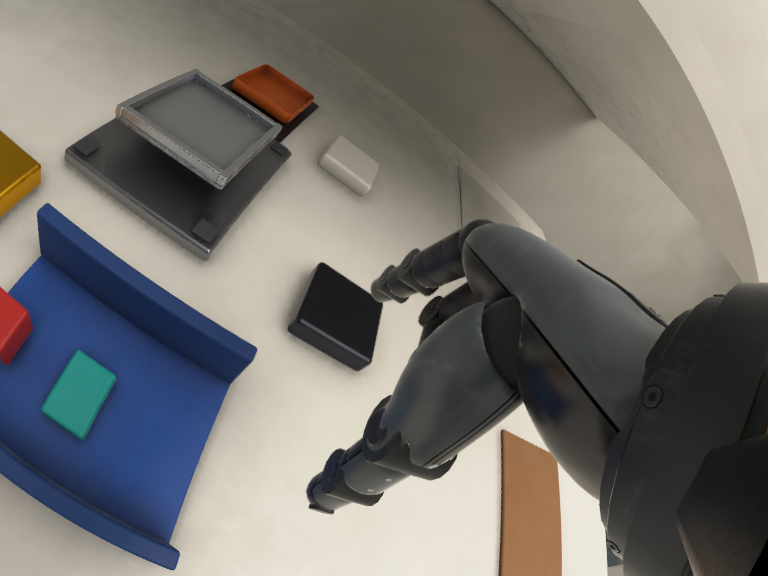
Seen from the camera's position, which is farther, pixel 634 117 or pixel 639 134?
pixel 639 134

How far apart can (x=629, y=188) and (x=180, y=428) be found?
1.761m

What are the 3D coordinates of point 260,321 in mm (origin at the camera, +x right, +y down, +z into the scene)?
(-130, 35, 371)

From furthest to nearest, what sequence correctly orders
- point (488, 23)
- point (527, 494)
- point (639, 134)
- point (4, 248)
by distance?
point (488, 23) > point (639, 134) > point (527, 494) > point (4, 248)

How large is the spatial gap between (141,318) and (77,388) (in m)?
0.080

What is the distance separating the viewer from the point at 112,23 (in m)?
0.429

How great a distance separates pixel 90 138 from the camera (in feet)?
0.987

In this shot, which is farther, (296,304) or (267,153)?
(267,153)

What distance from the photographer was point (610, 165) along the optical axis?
1.302 metres

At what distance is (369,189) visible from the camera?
613 millimetres

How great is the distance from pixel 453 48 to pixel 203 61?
0.933 m

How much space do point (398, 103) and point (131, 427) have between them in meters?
1.138

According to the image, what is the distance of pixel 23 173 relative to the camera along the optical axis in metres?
0.220

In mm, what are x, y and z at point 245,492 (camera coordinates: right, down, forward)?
(-118, 174, 265)

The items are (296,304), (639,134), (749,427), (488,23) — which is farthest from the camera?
(488,23)

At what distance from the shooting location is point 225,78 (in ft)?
1.838

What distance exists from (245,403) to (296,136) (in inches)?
18.67

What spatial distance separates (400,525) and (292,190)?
462mm

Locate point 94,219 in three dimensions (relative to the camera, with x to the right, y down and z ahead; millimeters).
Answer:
(-295, -70, 290)

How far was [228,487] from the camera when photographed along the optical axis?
259mm

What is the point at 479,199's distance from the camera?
1.031 m

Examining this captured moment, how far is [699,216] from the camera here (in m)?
0.588
